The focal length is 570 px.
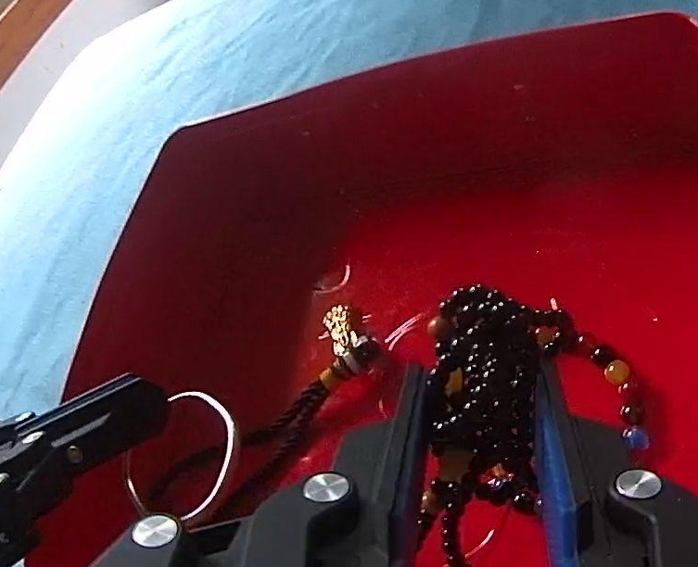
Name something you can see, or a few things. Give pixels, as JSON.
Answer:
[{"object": "dark bead necklace", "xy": [489, 371]}]

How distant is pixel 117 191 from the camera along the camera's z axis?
0.431 metres

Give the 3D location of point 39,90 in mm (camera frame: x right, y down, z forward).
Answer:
(-883, -491, 1346)

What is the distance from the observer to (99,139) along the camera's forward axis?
1.711 feet

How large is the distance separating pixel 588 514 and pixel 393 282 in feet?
0.570

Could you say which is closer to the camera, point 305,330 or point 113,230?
point 305,330

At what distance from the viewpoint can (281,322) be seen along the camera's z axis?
26.3 cm

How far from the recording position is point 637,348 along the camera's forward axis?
0.173 metres

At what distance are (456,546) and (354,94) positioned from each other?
0.570ft

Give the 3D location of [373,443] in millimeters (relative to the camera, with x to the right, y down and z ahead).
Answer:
(3, 27, 96)

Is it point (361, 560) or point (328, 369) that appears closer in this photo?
point (361, 560)

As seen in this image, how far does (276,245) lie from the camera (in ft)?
0.955

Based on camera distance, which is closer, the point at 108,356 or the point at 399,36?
the point at 108,356

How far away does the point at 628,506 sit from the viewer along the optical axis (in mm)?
69

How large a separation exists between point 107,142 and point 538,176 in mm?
429

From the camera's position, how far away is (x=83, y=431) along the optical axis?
0.154 meters

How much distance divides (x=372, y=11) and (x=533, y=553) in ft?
1.135

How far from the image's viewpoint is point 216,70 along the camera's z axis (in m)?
0.450
